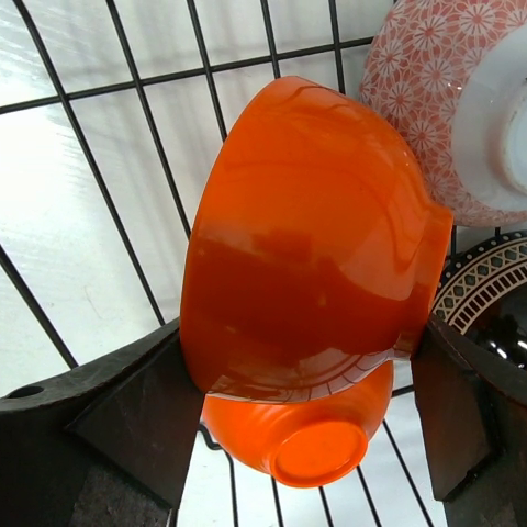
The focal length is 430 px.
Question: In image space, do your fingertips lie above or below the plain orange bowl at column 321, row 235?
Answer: below

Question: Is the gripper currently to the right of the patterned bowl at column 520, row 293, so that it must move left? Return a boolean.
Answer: false

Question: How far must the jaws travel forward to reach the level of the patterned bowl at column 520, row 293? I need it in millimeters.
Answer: 44 millimeters

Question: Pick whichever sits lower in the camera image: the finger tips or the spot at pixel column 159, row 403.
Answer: the spot at pixel column 159, row 403

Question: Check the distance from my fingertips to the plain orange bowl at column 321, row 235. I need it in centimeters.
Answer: 5.7 centimeters

